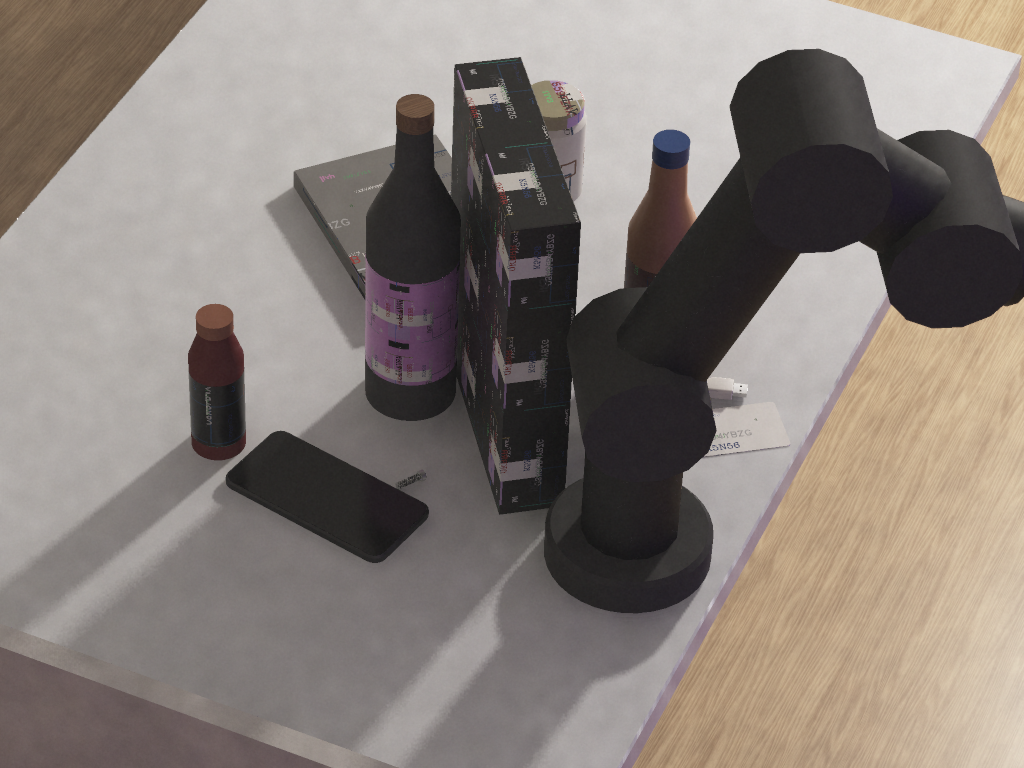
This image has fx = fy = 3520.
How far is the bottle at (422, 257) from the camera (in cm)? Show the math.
Real size: about 7.4 cm
Opposite edges: (366, 256), (459, 258)
Apparent size = sqrt((459 - 366)^2 + (258 - 256)^2) = 93 px
Depth = focal length * real size / apparent size = 3520 * 7.4 / 93 = 280.1 cm
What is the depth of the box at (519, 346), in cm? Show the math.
Real size: about 36.3 cm
Opposite edges: (511, 58), (524, 510)
Apparent size = sqrt((524 - 511)^2 + (510 - 58)^2) = 452 px
Depth = focal length * real size / apparent size = 3520 * 36.3 / 452 = 282.7 cm
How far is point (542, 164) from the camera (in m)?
2.69
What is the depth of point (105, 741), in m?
2.56
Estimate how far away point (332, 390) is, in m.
2.94
